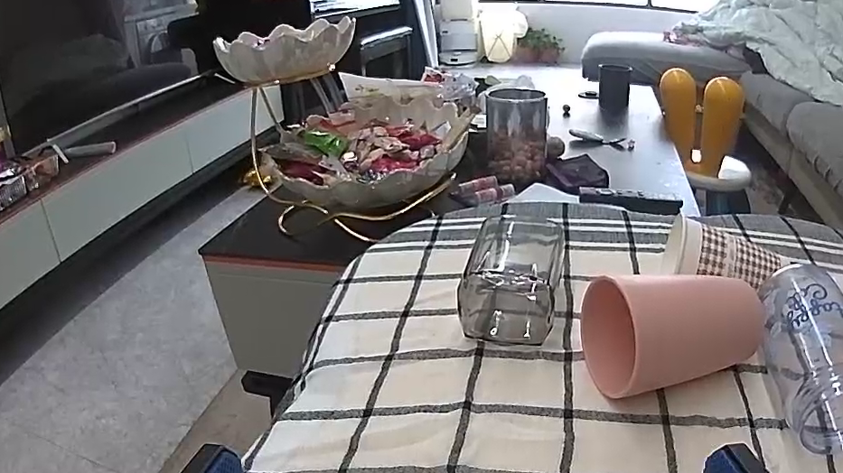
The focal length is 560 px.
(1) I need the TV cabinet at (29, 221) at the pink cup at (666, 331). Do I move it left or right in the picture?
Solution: Right
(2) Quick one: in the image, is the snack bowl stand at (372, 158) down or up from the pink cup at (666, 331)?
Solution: Up
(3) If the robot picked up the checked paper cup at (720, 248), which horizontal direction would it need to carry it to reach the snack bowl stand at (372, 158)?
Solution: Left
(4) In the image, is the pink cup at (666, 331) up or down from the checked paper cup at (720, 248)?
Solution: Down
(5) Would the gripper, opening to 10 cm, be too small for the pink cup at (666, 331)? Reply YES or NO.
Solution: NO
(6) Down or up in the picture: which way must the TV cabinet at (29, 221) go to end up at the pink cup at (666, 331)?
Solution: Down
